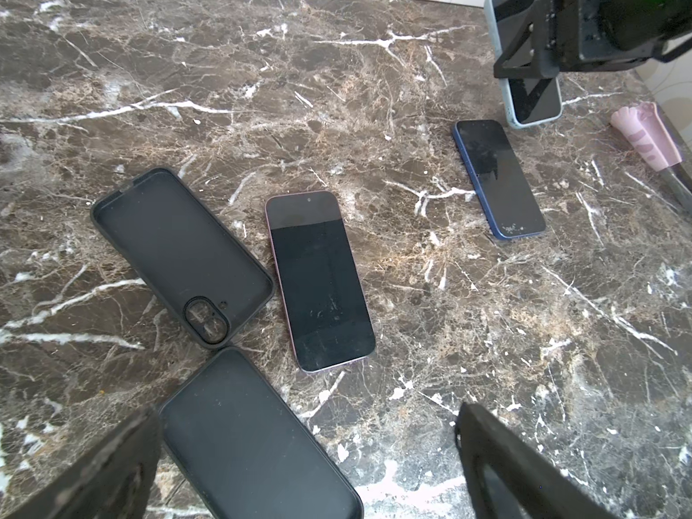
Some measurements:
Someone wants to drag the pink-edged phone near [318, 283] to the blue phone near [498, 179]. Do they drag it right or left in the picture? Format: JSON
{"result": "right"}

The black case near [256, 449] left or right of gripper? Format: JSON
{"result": "left"}

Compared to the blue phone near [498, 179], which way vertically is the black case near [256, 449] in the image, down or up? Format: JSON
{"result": "down"}

